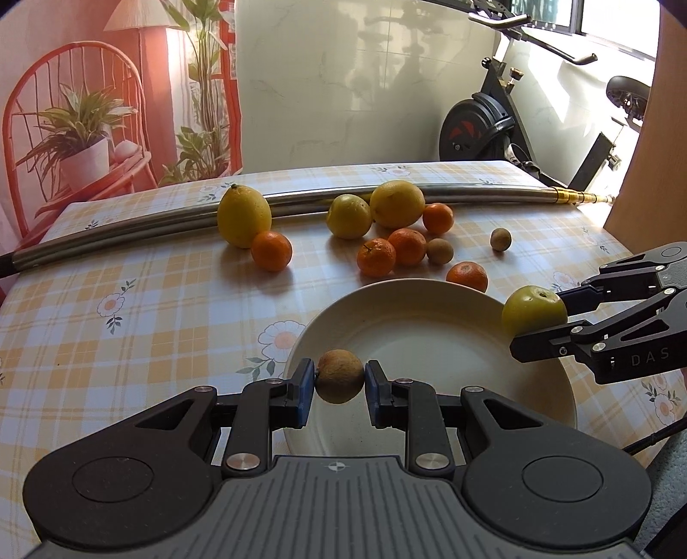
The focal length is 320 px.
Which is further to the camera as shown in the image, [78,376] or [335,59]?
[335,59]

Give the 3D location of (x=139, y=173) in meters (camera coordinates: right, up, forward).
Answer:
(-0.500, 0.300, 0.663)

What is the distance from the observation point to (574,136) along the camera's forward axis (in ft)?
2.967

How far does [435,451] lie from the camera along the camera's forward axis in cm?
6.4

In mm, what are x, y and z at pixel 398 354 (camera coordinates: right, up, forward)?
(44, -44, 224)

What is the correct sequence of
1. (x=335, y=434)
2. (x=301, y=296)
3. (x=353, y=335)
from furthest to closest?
(x=301, y=296) > (x=353, y=335) > (x=335, y=434)

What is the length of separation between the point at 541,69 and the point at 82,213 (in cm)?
160.9

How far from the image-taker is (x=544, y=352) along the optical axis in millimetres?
157

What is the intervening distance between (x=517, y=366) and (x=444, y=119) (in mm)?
1439

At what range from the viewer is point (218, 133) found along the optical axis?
0.955 m

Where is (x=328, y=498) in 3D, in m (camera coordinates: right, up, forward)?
(-0.002, -0.038, 0.051)

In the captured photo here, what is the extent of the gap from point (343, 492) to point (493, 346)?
8.28 inches

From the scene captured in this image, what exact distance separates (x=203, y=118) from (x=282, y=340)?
938 mm

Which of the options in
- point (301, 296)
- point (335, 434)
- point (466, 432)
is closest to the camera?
point (466, 432)

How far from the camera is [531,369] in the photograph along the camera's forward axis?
0.658 feet

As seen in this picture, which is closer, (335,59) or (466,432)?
(466,432)

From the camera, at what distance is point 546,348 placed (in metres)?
0.155

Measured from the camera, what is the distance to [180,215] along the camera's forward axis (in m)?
0.318

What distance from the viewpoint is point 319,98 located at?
121.0cm

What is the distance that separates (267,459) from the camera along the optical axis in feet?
0.205

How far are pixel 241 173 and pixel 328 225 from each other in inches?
46.16

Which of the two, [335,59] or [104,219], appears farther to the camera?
[335,59]

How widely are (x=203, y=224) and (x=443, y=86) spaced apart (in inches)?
58.94
